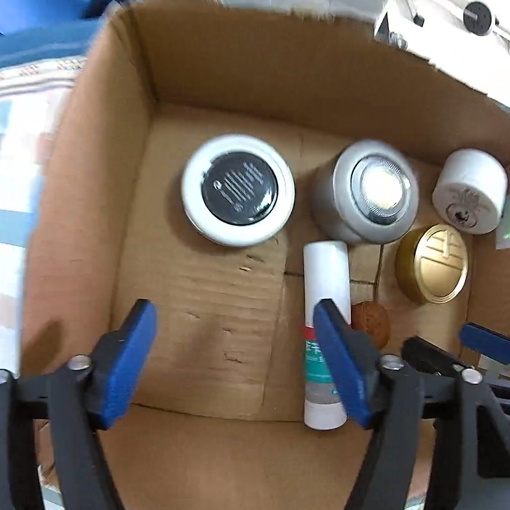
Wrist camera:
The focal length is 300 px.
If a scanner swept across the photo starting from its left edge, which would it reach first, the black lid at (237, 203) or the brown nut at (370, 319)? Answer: The black lid
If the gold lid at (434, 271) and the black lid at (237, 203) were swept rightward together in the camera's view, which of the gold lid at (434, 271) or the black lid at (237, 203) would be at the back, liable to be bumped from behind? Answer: The black lid
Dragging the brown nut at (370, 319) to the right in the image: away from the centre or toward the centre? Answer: Away from the centre
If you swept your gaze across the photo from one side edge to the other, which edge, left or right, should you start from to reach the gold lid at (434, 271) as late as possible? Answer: Left
